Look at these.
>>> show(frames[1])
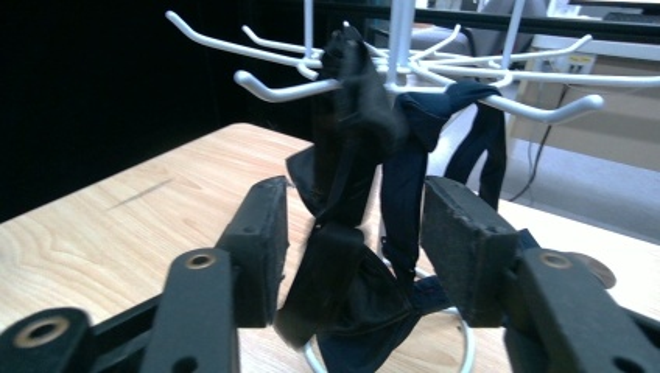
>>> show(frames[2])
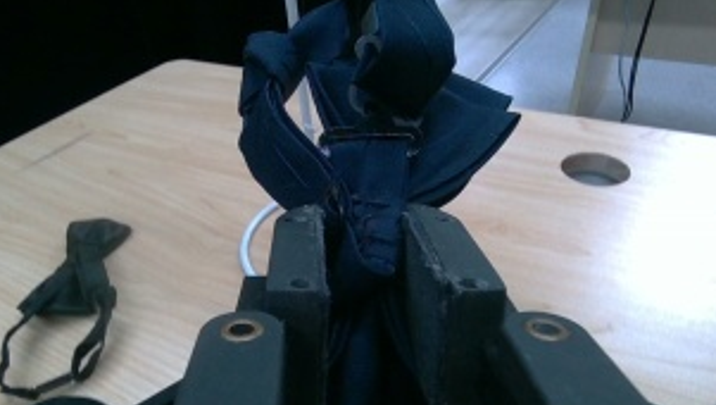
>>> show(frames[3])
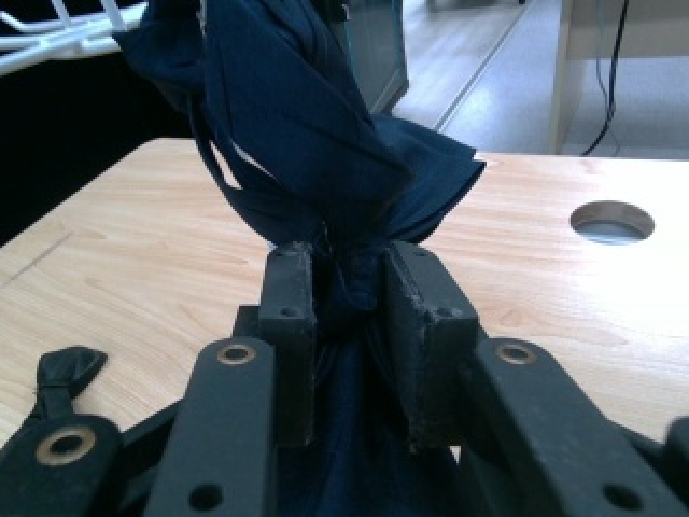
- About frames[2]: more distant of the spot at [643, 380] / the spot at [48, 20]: the spot at [48, 20]
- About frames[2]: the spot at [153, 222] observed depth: 0.396 m
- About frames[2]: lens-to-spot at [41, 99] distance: 1.155 m
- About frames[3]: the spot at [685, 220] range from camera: 0.321 m
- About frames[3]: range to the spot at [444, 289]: 0.084 m
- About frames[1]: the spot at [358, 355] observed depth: 0.146 m
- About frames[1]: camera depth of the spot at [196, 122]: 1.311 m
